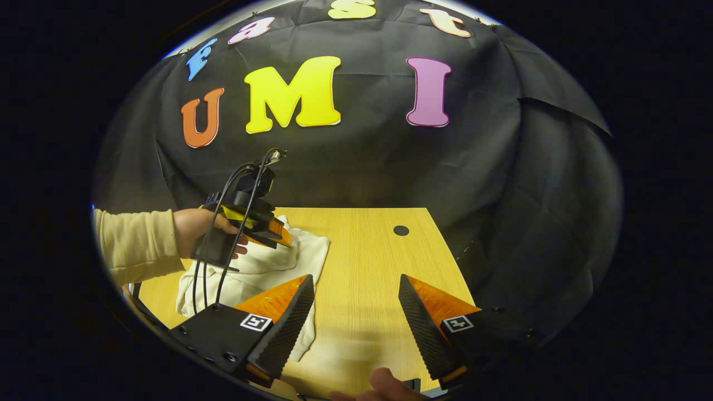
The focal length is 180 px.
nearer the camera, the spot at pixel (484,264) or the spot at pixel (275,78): The spot at pixel (275,78).
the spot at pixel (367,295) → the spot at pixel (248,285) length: 0.32 meters.
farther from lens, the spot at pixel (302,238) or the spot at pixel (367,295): The spot at pixel (302,238).
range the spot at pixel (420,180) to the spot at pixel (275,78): 0.70 meters.
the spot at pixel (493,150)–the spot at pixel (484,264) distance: 0.61 meters.
